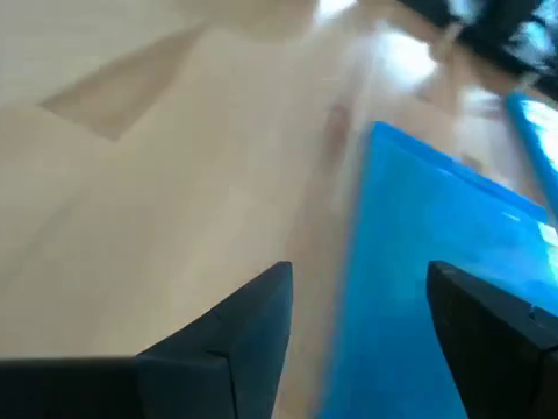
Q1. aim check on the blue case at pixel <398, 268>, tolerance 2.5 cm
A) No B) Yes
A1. A) No

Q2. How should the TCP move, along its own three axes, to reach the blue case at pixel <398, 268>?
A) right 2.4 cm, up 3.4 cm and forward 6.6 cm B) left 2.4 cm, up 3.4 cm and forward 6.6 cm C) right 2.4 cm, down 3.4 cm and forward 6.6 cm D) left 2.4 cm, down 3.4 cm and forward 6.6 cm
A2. C) right 2.4 cm, down 3.4 cm and forward 6.6 cm

